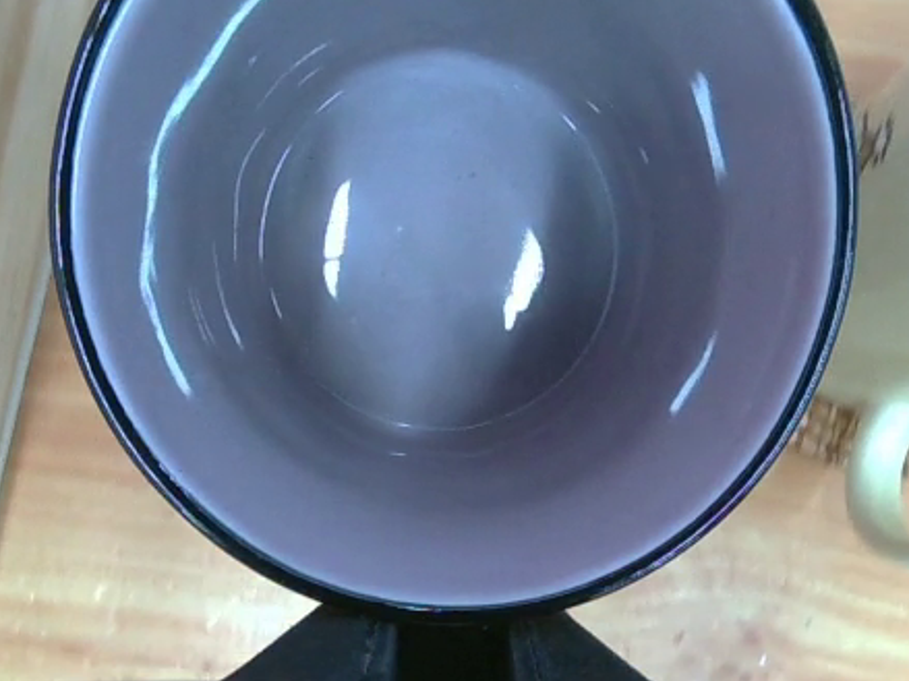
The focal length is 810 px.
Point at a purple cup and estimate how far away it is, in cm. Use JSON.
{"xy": [454, 255], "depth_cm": 13.5}
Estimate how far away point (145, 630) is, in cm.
22.6
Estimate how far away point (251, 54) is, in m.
0.106
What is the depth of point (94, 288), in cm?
9.0
